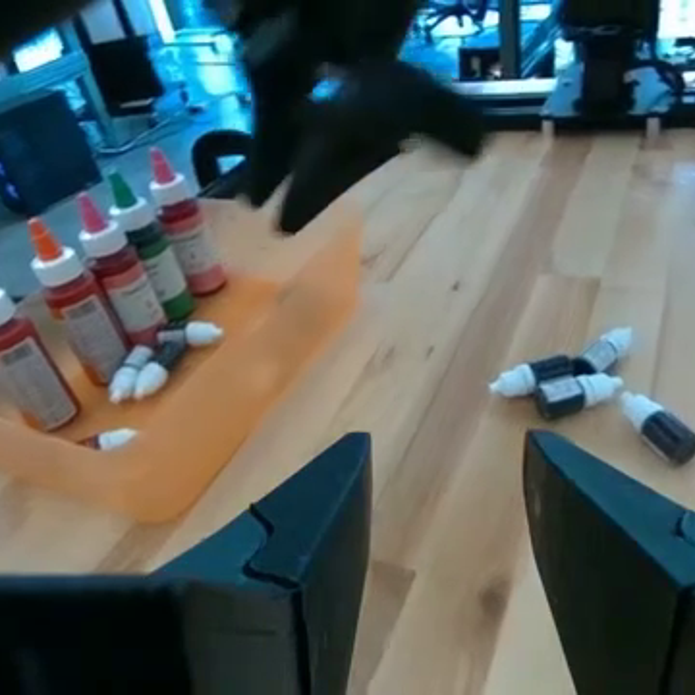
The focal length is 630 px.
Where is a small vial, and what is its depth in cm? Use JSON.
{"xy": [670, 437], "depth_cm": 30.7}
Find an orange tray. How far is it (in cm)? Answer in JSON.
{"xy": [284, 305], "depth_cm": 38.4}
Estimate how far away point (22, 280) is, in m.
2.544
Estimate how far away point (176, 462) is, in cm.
32.6
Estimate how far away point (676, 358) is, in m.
0.373
